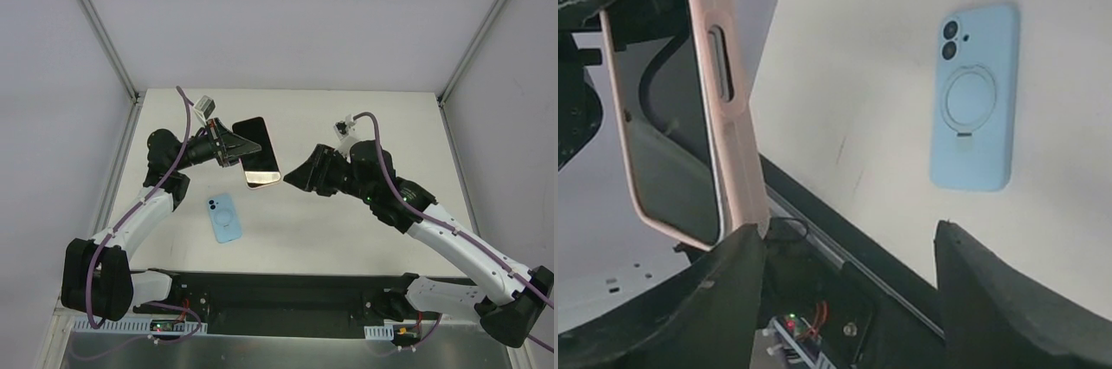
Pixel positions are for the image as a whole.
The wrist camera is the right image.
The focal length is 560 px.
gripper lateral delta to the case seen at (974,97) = Right 9.9 centimetres.
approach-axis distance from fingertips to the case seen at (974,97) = 25.1 centimetres.
